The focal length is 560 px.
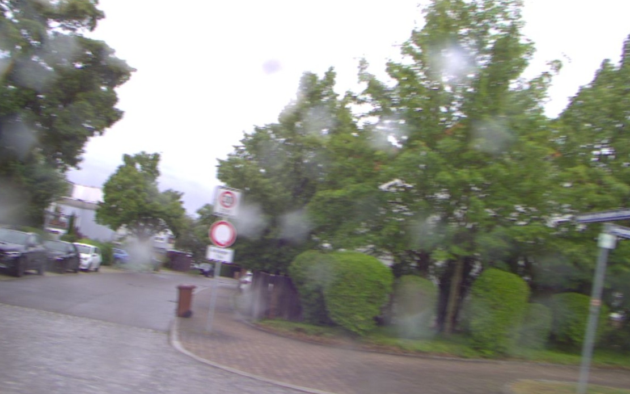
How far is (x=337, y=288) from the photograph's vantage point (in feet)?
47.4

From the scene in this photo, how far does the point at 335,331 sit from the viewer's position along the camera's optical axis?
14.6m

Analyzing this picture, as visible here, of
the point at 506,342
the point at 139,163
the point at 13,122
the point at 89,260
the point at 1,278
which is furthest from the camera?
the point at 139,163

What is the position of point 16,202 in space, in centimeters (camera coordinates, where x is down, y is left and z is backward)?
(28, 1624, -2948)

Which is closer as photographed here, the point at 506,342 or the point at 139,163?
the point at 506,342

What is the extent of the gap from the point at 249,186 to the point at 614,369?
42.6 feet

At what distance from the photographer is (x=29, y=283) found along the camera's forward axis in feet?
58.5

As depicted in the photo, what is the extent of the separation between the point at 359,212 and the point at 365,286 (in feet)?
15.9

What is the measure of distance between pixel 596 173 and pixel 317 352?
356 inches

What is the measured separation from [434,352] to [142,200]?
110ft

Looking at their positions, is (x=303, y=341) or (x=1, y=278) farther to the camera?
(x=1, y=278)

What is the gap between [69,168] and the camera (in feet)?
50.0

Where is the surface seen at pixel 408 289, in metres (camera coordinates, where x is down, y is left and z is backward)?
(2.29, -2.40, -14.50)

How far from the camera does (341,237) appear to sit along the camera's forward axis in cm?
1693

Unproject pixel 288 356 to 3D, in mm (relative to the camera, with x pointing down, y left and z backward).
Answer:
(2988, 519, -10629)

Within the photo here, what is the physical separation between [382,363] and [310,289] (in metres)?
4.75

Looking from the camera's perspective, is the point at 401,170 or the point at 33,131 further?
the point at 401,170

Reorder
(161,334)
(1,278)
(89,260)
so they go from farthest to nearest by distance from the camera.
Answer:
(89,260)
(1,278)
(161,334)

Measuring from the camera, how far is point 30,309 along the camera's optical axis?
11664 millimetres

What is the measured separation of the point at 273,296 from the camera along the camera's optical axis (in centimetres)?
1737

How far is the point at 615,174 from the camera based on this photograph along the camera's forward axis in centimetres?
1583

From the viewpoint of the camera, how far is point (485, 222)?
14627 mm

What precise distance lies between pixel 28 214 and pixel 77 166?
15805 millimetres
